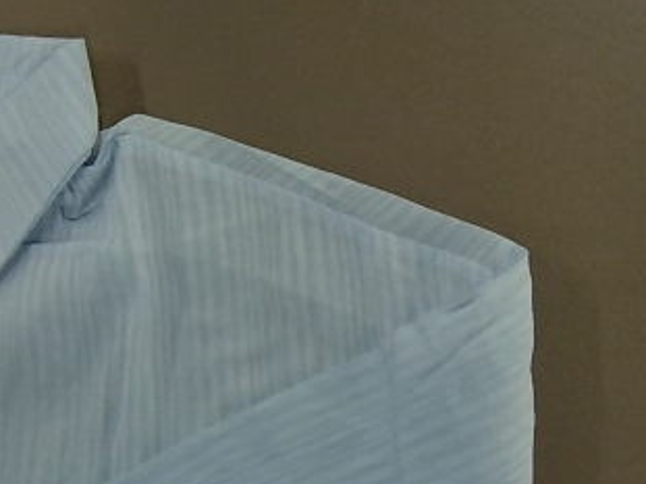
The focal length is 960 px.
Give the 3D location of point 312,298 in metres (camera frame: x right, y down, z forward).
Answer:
(-0.003, 0.019, 0.328)

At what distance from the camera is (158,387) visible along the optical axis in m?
0.34

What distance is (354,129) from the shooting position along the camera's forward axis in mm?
333

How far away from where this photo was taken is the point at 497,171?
0.32 metres

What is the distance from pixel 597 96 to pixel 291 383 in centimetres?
14.0

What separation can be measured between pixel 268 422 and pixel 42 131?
131 mm

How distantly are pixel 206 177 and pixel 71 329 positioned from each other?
71mm

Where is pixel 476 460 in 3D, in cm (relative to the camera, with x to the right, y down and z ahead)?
(4.7, 6.6, 29.5)

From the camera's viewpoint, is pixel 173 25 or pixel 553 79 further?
pixel 173 25

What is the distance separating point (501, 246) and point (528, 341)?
3.3cm

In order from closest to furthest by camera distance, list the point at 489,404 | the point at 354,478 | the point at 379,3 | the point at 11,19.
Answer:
the point at 489,404 → the point at 354,478 → the point at 379,3 → the point at 11,19

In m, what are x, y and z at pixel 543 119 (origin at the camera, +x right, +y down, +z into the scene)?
(0.074, -0.041, 0.317)

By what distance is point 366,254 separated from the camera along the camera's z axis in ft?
1.06

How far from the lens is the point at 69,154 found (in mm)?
344

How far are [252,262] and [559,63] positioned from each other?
4.93 inches

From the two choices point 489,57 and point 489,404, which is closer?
point 489,404

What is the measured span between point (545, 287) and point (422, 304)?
0.132 ft

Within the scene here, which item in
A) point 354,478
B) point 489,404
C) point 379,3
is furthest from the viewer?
point 379,3

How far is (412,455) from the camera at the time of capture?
0.30m

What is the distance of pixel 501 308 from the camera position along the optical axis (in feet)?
0.97

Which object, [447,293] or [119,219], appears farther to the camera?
[119,219]

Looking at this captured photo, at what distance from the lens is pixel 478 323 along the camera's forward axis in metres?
0.30

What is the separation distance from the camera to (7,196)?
0.36 metres
